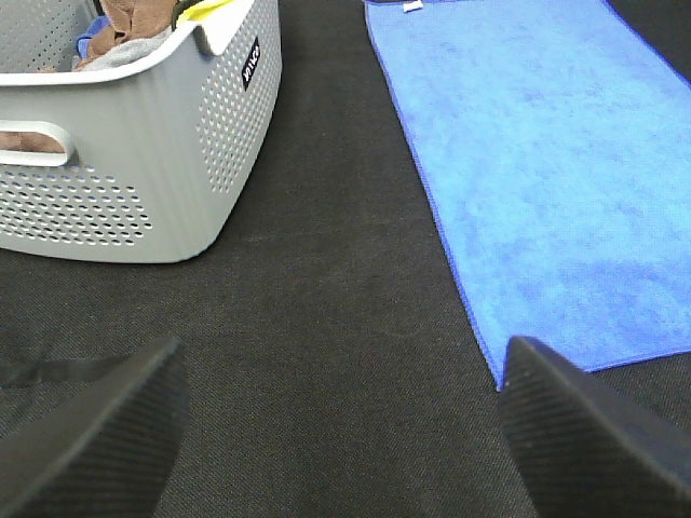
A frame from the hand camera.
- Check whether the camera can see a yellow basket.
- No
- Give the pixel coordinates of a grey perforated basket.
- (163,150)
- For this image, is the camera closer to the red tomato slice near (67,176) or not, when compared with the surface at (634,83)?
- The camera can't see the red tomato slice from here.
